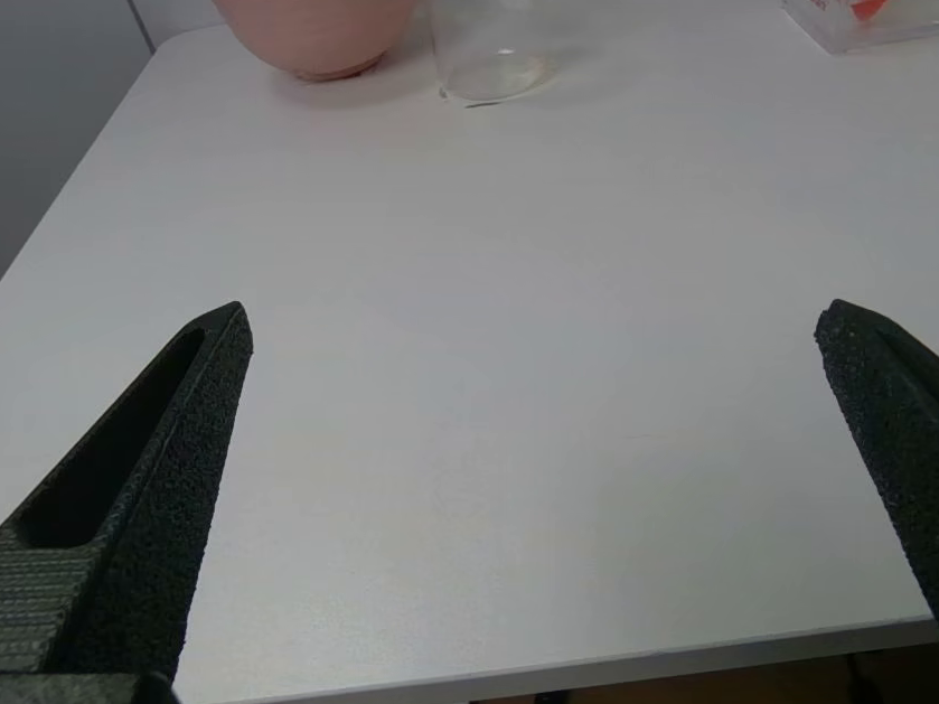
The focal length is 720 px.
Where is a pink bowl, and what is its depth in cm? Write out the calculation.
Location: (312, 2)
Edges: (222, 14), (411, 14)
Apparent size = 411 − 222 = 189 px
True size ≈ 12.4 cm
Depth = focal length × true size ÷ apparent size = 720 × 12.4 ÷ 189 = 47.2 cm
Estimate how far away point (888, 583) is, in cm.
21.2
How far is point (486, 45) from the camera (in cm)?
49.7
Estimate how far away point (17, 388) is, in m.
0.332
